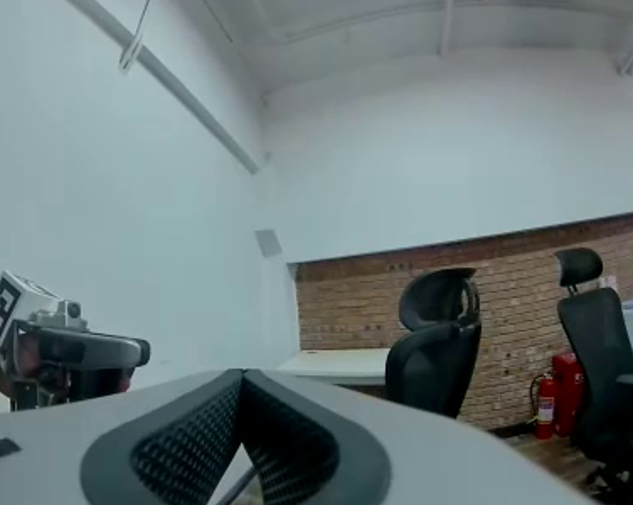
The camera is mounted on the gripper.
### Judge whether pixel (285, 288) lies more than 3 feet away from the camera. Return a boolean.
true

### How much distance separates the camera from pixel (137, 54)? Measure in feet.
2.4

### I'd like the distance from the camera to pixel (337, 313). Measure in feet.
6.3

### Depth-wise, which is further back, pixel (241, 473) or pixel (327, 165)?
pixel (327, 165)

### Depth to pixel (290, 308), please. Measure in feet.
6.2

